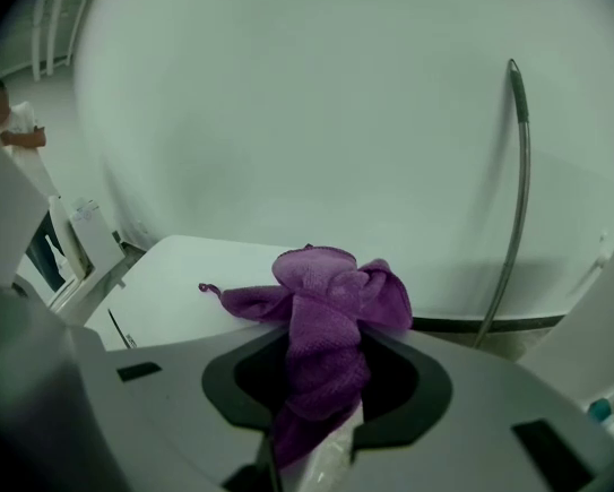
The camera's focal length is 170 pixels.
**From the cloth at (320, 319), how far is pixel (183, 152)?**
681 millimetres

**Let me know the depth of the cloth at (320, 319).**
89 millimetres

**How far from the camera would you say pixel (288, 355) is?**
84 millimetres

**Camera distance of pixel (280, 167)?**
387 millimetres

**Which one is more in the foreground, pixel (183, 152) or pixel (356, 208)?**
pixel (356, 208)

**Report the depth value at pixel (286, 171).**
386 millimetres

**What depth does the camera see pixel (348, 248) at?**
449 millimetres

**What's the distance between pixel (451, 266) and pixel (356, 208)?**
294 millimetres

